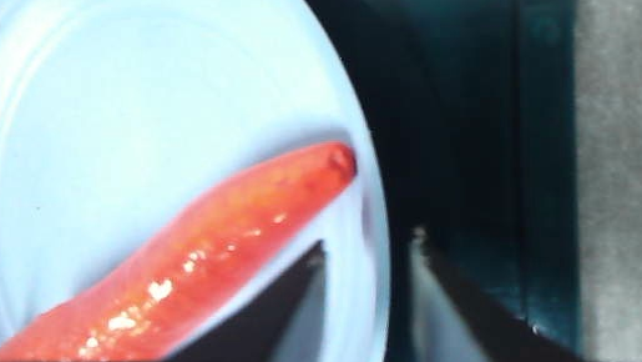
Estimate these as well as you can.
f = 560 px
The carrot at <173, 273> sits 14.5 cm from the camera.
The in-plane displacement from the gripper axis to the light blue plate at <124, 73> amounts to 8.1 cm left and 2.7 cm up.
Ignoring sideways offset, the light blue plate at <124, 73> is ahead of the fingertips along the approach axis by 7.7 cm.
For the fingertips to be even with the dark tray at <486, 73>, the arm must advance 3.4 cm.
